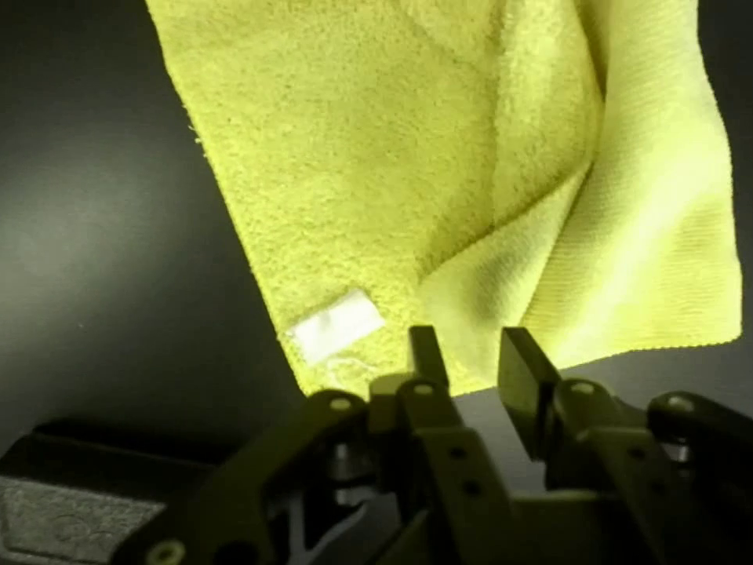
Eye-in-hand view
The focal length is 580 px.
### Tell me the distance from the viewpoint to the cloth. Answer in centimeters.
20.6

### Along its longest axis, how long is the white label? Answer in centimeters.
3.4

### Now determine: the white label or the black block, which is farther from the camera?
black block

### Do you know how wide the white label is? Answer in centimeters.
1.8

